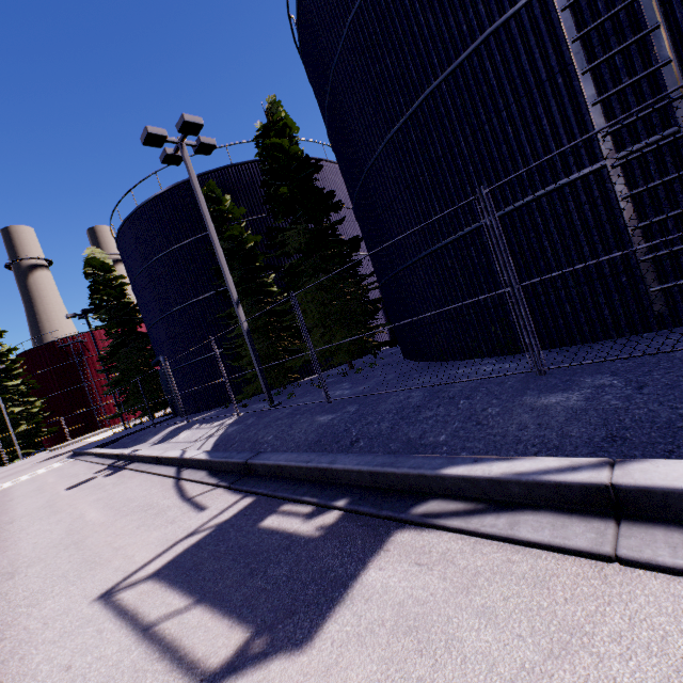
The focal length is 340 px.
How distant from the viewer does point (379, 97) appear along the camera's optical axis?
8641 millimetres

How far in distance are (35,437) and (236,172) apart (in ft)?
128

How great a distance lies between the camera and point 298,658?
2.09 m

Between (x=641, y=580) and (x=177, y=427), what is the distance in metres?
17.6

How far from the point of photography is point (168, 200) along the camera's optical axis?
61.2ft

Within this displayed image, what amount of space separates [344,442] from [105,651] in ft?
13.1

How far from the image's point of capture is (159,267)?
19.4 m

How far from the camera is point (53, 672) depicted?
2689 mm

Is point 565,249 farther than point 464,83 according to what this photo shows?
No

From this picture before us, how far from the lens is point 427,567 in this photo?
8.09 feet

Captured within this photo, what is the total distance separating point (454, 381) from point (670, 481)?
14.7ft

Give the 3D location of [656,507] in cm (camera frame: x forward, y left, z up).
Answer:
(213, -197, -103)

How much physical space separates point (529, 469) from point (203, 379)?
1921 cm

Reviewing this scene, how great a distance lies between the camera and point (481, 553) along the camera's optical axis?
2.42 m

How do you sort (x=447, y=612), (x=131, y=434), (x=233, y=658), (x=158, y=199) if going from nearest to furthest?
1. (x=447, y=612)
2. (x=233, y=658)
3. (x=158, y=199)
4. (x=131, y=434)

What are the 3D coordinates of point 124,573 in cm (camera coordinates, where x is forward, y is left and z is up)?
(391, 249, -266)

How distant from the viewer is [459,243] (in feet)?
26.0

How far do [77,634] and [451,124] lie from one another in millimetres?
9612

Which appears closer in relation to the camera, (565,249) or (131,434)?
(565,249)

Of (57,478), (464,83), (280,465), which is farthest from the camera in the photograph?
(57,478)

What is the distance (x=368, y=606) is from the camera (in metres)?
2.29

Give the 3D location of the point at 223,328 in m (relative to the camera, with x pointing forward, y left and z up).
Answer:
(18.64, 6.44, 0.73)

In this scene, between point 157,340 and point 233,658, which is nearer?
point 233,658
